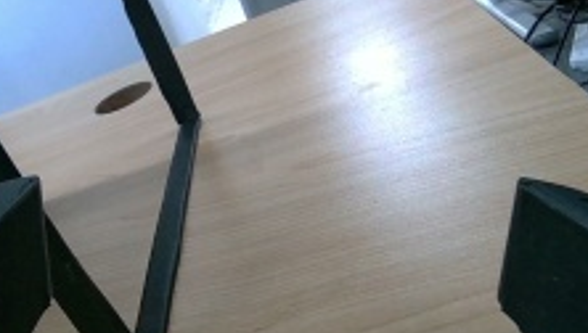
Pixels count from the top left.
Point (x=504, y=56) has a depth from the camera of 11.4 inches.
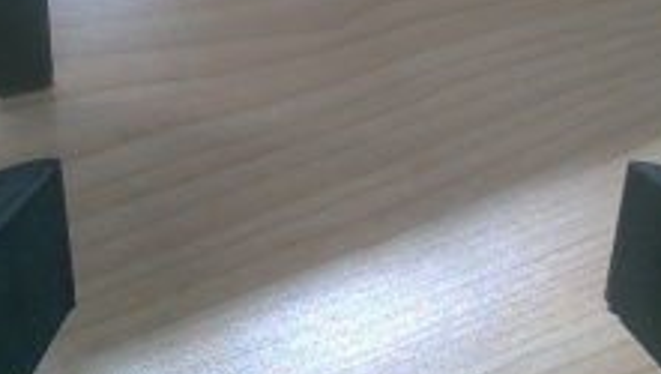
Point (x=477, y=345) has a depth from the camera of 5.3 inches.
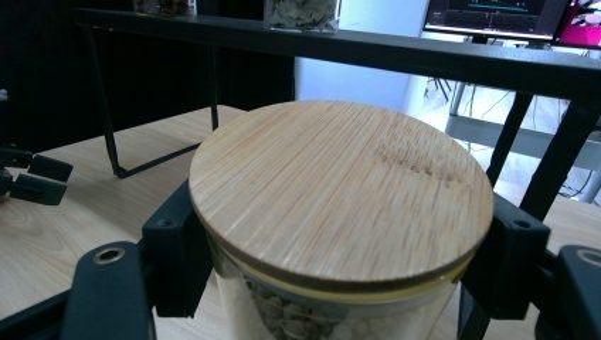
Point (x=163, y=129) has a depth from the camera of 24.4 inches.
